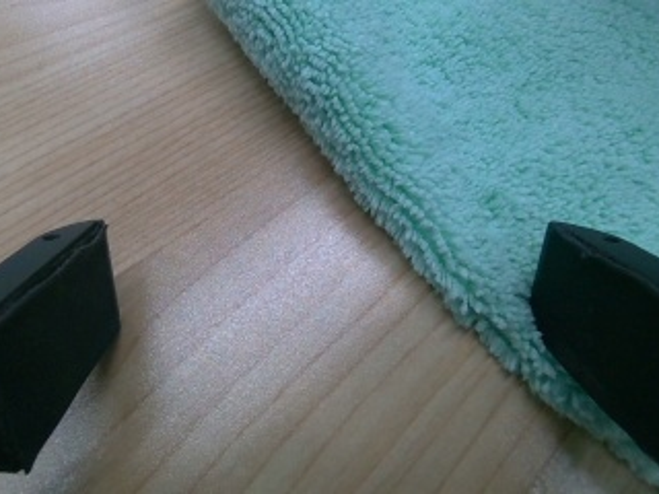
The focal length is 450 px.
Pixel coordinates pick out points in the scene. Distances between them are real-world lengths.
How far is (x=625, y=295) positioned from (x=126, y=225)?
0.099 metres

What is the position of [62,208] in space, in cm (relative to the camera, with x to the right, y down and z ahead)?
(-6.4, -0.9, 10.3)

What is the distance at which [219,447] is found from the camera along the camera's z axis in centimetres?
8.6

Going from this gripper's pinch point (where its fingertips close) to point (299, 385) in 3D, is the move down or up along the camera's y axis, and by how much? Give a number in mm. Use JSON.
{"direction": "down", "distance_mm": 21}

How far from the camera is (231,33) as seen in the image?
5.15 inches

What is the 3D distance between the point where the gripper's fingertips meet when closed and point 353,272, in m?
0.011

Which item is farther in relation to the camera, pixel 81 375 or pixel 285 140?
pixel 285 140

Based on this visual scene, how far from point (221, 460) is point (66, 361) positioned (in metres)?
0.036

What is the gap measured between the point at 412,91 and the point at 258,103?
0.041 m

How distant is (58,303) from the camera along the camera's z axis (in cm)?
6.6

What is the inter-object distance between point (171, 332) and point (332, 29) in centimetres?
8.1

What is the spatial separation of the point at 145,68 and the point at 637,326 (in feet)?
0.418

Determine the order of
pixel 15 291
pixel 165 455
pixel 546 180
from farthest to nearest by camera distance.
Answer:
pixel 546 180 > pixel 165 455 > pixel 15 291

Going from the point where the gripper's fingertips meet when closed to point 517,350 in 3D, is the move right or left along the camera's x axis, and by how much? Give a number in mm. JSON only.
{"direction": "right", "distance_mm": 36}

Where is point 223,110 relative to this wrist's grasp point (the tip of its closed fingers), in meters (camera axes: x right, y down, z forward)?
(-0.029, -0.045, 0.005)

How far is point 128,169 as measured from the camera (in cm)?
10.9

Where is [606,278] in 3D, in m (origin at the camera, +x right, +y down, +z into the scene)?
(0.044, 0.005, 0.075)

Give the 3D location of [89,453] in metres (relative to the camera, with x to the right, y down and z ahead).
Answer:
(-0.047, 0.040, 0.083)

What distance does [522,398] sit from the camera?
0.096 meters

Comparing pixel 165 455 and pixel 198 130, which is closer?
pixel 165 455

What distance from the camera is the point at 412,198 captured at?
97mm

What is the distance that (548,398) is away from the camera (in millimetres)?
92

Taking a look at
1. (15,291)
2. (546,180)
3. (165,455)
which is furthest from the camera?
(546,180)

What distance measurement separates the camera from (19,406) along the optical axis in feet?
0.189

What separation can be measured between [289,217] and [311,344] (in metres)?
0.031

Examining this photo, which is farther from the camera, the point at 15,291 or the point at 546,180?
the point at 546,180

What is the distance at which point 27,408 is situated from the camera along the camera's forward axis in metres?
0.059
